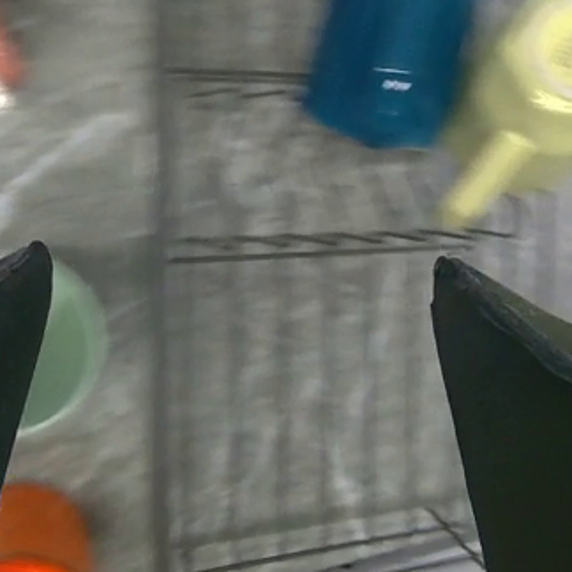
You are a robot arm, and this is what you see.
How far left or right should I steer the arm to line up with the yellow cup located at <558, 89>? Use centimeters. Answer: Roughly 13 cm right for the yellow cup located at <558, 89>.
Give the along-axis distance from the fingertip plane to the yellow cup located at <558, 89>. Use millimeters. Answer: I'd say 138 mm.
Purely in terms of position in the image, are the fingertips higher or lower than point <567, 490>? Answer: The fingertips are higher in the image.
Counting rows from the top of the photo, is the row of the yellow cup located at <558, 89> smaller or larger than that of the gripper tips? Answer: The row number is smaller for the yellow cup located at <558, 89>.
